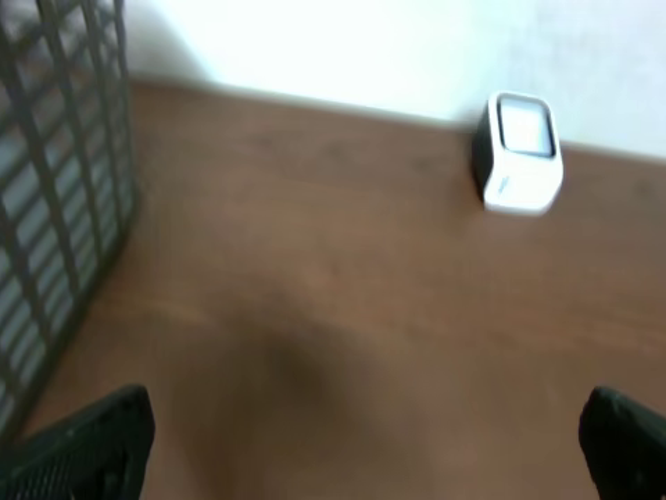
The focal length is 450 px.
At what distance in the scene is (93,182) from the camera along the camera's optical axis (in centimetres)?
30.3

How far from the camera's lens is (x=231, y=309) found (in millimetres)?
390

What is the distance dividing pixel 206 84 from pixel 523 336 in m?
0.484

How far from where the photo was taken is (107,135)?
12.16 inches

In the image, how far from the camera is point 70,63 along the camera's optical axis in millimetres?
240

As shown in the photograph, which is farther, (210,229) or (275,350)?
(210,229)

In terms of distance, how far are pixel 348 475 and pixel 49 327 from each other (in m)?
0.222

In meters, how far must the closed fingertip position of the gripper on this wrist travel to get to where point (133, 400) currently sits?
0.048

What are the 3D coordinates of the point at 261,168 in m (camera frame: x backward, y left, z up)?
(-0.508, 0.078, 0.090)

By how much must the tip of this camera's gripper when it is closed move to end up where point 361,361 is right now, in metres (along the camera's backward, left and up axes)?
(-0.280, -0.018, -0.059)

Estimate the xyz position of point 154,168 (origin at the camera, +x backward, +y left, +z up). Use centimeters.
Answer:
(-48.3, 18.5, 8.5)

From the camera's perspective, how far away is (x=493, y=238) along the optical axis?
49.4 centimetres

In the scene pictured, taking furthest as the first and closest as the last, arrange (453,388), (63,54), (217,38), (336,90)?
1. (336,90)
2. (217,38)
3. (453,388)
4. (63,54)

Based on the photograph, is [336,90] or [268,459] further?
[336,90]

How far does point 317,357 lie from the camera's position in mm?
371

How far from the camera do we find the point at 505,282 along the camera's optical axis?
1.488 feet

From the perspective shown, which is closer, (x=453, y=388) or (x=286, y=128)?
(x=453, y=388)

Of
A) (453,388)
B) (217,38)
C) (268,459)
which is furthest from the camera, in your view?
(217,38)

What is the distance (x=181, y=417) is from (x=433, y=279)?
9.98 inches

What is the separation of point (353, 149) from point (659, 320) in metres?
0.392

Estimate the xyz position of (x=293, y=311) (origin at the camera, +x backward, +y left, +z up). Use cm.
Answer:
(-39.6, 3.4, -5.4)

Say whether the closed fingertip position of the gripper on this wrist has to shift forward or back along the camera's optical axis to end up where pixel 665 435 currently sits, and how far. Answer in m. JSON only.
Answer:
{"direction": "back", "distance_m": 0.028}

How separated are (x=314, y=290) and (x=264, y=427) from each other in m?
0.127

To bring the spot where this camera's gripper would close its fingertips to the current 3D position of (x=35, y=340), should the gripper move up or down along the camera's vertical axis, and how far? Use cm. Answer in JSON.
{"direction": "down", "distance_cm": 2.1}

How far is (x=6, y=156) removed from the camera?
20.7 centimetres

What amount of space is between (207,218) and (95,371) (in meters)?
0.170

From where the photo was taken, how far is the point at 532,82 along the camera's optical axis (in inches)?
22.81
